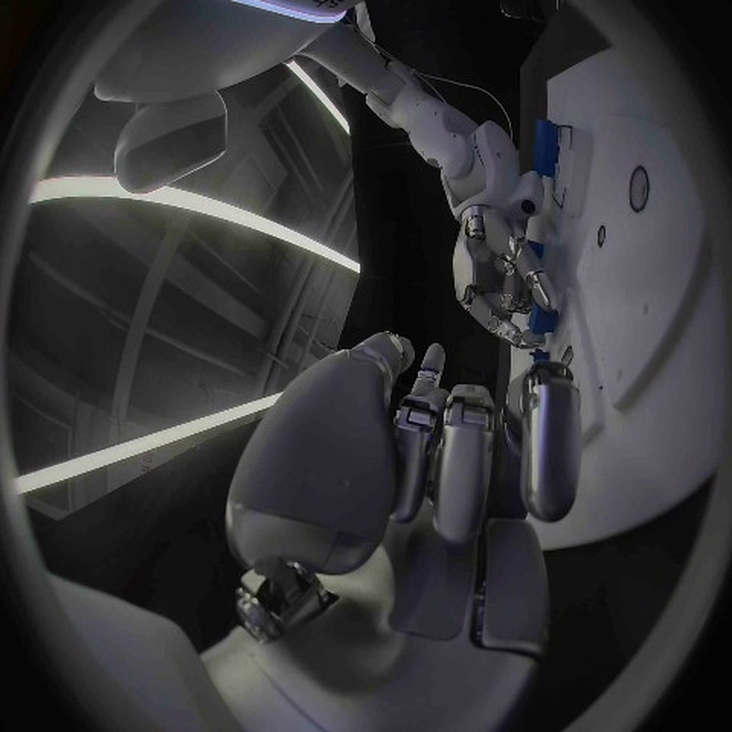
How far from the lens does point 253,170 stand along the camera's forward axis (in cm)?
152.5

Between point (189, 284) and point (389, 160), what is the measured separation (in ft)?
6.28

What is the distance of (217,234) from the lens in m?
1.57

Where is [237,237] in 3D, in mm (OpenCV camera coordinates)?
(-1399, -1099, 1780)

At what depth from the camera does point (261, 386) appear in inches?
108.80

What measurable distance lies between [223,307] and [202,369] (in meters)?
0.62

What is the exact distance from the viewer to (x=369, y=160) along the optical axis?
1.02 m

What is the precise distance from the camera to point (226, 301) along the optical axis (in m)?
1.94

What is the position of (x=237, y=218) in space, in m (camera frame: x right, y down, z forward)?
(-0.836, -0.749, 1.034)

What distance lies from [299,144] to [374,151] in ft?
4.84

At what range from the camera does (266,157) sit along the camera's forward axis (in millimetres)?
1563

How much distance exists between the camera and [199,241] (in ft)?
4.66

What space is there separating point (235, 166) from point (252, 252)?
2.626ft

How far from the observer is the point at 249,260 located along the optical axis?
2027 mm

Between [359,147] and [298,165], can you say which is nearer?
[359,147]

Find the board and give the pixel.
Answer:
(658, 319)

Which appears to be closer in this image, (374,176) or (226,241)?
(374,176)
